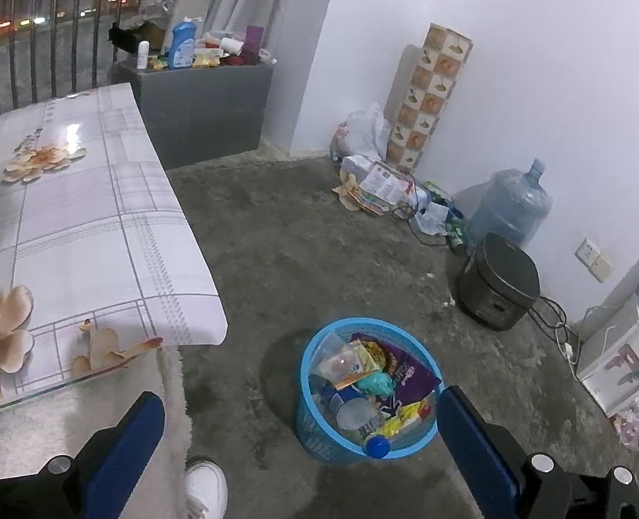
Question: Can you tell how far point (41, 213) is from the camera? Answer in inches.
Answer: Roughly 8.9 inches.

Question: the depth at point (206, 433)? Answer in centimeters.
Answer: The camera is 55.7 centimeters from point (206, 433).

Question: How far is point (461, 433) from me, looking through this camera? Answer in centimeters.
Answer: Looks like 8.6 centimeters.

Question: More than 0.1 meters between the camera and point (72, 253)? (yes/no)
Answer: Yes.

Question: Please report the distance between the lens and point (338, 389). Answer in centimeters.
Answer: The camera is 50.8 centimeters from point (338, 389).

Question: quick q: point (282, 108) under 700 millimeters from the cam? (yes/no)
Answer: No.

